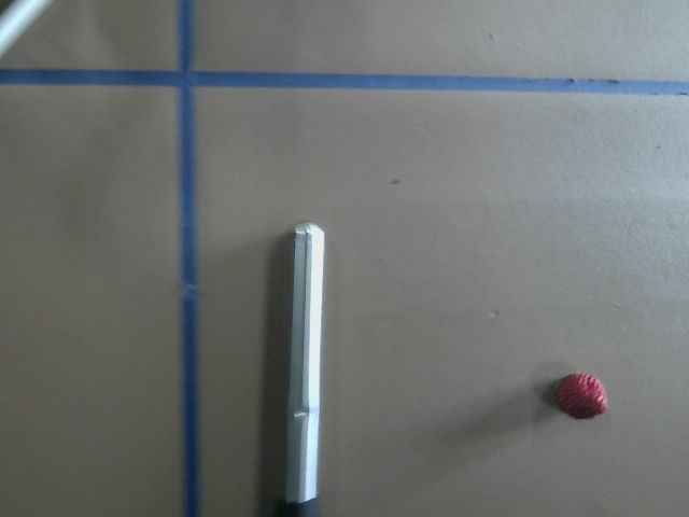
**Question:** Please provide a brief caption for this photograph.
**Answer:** Silver rod and small red object on a brown surface

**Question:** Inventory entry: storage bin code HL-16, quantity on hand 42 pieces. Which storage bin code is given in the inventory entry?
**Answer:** HL-16

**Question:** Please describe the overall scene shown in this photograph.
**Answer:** A slender silver rod and a small, shiny red object rest on a plain brown surface. Two blue lines cross toward the upper left, and part of a blurred pale object appears in the top left corner. The lighting is dim and the picture is somewhat soft.

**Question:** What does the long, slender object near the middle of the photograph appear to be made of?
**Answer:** Metal, or a metallic-looking material

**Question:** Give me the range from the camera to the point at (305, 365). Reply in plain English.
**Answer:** From the lens, the point at (305, 365) is about 315 mm away.

